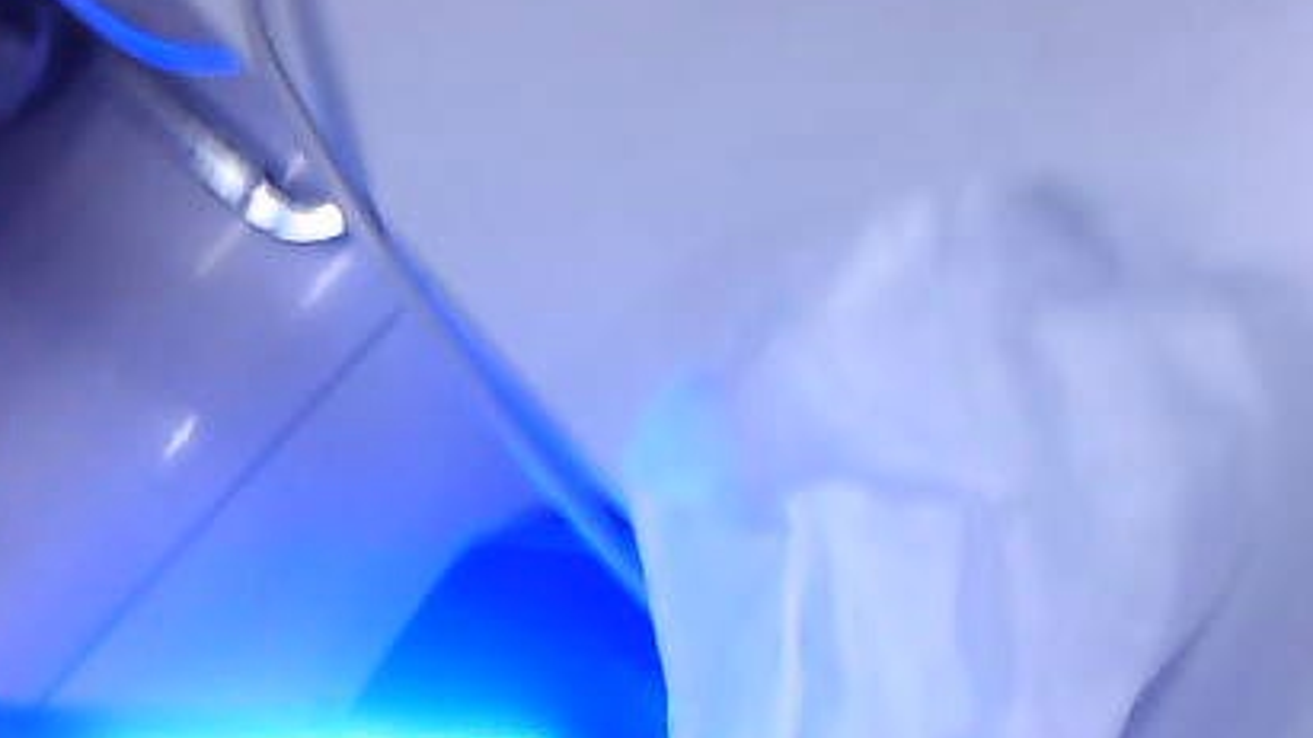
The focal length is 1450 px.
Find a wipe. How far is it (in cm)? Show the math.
Pixel: (937, 528)
Endpoints: (633, 512), (1121, 727)
Size in pixels = sqrt((1121 - 633)^2 + (727 - 512)^2) = 533 px
Actual size: about 6.8 cm
Distance = focal length * actual size / size in pixels = 1450 * 6.8 / 533 = 18.5 cm
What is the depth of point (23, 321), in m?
1.235
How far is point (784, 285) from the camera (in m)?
0.233
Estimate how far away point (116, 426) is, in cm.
118.7
